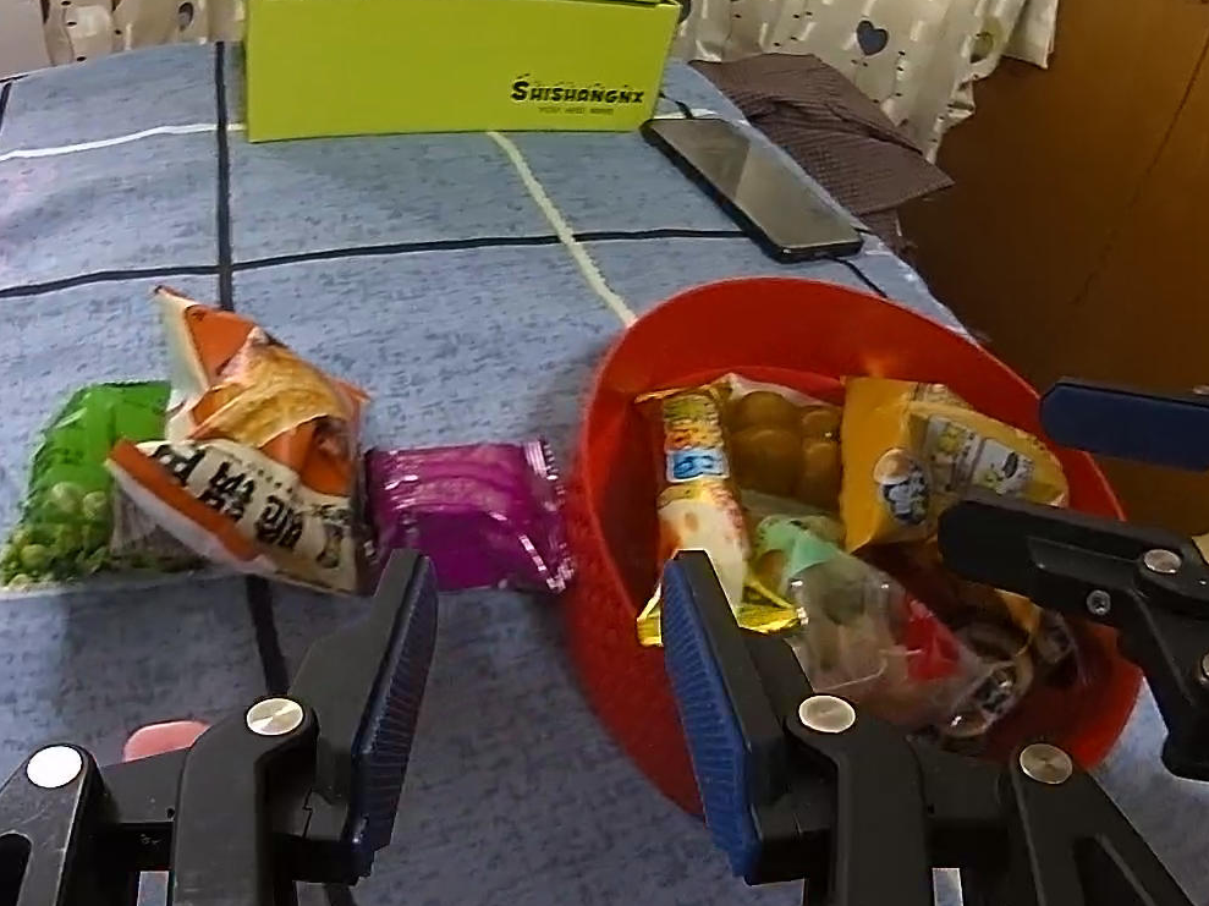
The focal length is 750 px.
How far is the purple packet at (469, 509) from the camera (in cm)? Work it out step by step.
Actual size ≈ 4.4 cm
Opposite edges: (465, 445), (474, 589)
Apparent size = sqrt((474 - 465)^2 + (589 - 445)^2) = 144 px
Distance = focal length * actual size / apparent size = 750 * 4.4 / 144 = 22.9 cm
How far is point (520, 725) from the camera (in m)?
0.198
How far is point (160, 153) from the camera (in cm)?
37.9
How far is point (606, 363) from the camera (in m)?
0.230
